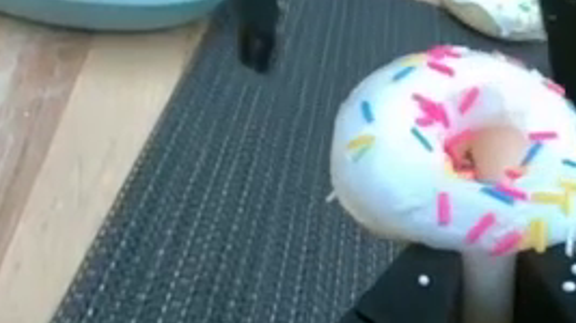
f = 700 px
relative depth point (x=333, y=69) wrt the grey mat located at (x=262, y=257): 12.1 centimetres
farther from viewpoint point (x=59, y=319) vs point (x=275, y=145): point (x=275, y=145)
farther from camera (point (x=467, y=235) vs point (x=346, y=5)): point (x=346, y=5)
point (x=331, y=311) depth: 25.6 centimetres
point (x=331, y=233) observed depth: 28.8 centimetres
